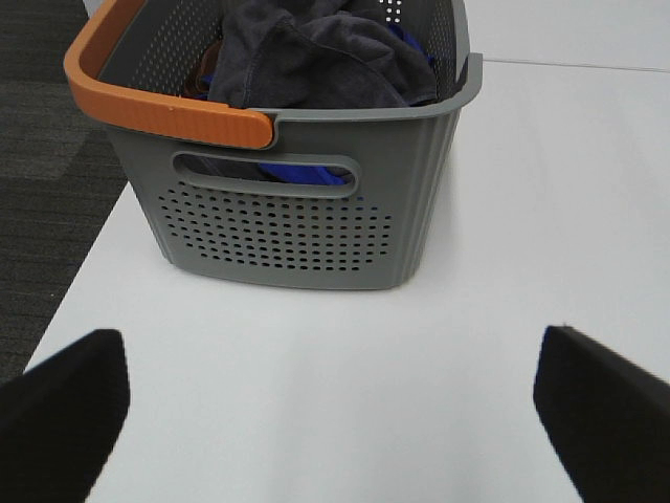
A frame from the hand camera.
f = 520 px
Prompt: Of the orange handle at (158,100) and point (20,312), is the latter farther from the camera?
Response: Yep.

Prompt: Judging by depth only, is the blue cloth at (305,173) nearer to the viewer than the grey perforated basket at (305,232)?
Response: Nope.

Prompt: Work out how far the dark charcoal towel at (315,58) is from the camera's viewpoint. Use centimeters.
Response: About 44.7 cm from the camera.

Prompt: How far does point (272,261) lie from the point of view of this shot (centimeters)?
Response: 40.6 cm or so.

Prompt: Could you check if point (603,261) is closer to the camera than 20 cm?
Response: Nope.

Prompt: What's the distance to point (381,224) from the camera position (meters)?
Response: The depth is 0.370 m.

